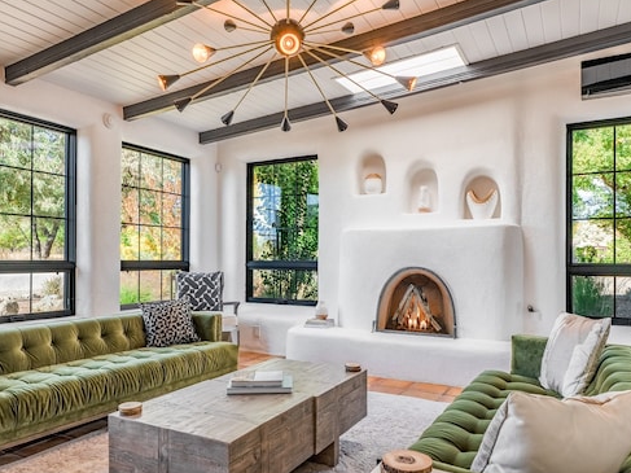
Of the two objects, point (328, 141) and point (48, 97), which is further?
point (328, 141)

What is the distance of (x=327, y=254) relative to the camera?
5.54 metres

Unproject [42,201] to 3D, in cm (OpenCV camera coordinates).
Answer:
(-260, -33, 439)

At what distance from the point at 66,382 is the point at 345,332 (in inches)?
111

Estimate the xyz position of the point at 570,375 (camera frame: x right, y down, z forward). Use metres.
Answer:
(1.29, 0.71, 2.35)

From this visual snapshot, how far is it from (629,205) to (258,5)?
3.64m

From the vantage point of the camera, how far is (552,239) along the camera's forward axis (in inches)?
171

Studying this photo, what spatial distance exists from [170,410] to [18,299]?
2853 millimetres

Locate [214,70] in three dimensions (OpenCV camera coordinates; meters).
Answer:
(-0.89, -1.46, 4.16)

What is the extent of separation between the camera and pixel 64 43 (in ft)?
11.4

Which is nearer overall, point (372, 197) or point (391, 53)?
point (391, 53)

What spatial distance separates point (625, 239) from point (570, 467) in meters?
3.93

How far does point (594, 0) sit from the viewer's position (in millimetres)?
3276

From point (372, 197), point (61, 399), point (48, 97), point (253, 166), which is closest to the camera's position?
point (61, 399)

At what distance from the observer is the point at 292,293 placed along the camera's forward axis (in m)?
5.90

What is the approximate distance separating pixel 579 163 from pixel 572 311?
1.41m

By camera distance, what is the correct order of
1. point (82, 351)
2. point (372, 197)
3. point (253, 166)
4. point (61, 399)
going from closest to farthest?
point (61, 399) → point (82, 351) → point (372, 197) → point (253, 166)

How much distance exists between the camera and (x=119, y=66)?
4023mm

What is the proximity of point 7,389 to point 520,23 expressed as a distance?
4.23 metres

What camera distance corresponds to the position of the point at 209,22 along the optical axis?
11.1ft

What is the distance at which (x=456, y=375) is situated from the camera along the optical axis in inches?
166

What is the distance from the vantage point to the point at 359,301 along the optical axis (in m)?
5.07

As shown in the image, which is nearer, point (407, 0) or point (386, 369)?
point (407, 0)
